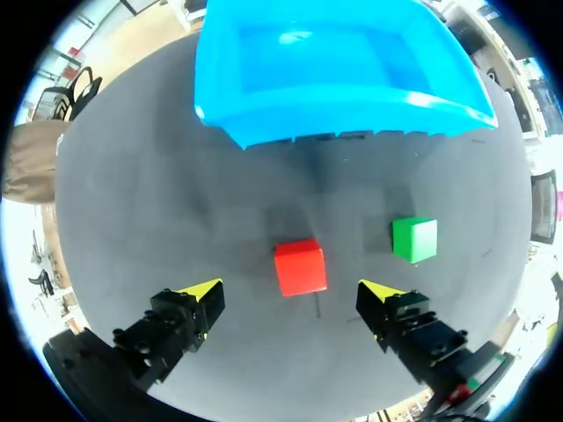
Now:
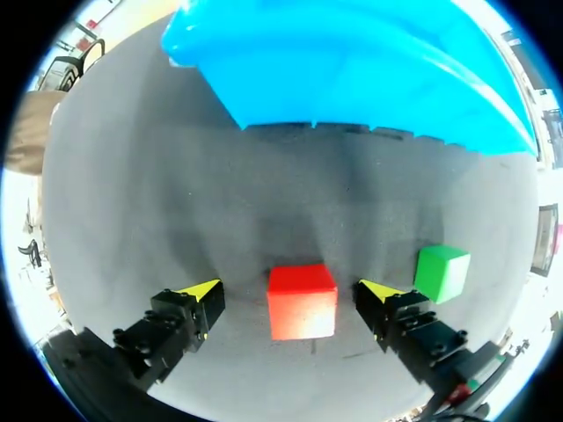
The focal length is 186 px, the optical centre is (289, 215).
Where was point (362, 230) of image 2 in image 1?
[340, 211]
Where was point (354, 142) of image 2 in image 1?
[325, 147]
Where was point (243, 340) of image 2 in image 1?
[261, 312]
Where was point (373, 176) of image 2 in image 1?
[343, 170]
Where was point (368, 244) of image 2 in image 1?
[346, 221]
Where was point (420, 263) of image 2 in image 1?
[395, 233]
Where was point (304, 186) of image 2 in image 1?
[293, 184]
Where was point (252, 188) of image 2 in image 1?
[256, 190]
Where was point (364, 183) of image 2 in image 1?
[337, 176]
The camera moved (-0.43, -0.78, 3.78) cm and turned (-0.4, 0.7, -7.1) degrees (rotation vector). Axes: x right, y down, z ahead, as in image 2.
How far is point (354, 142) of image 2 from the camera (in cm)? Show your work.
Match in image 1: (325, 147)
Lens distortion: too large to triangulate
Estimated depth ≈ 9.3 cm
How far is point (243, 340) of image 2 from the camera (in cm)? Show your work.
Match in image 1: (261, 312)
Lens distortion: too large to triangulate
Estimated depth ≈ 10.4 cm
